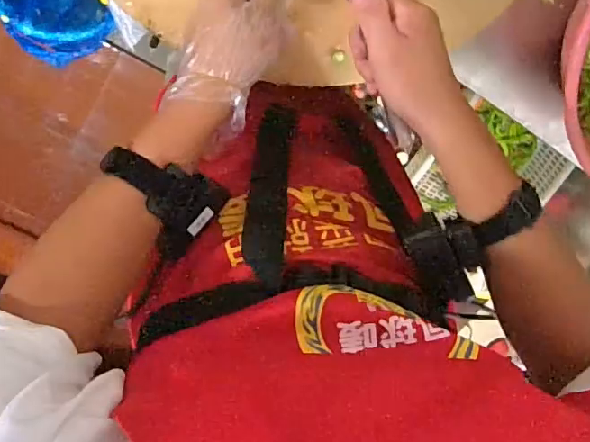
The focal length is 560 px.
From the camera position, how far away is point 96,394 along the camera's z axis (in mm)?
274

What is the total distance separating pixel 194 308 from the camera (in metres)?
0.407

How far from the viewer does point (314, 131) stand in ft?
1.902

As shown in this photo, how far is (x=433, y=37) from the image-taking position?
36.6 centimetres

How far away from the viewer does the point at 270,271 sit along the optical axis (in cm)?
40.1

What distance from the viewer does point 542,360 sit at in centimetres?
36.5
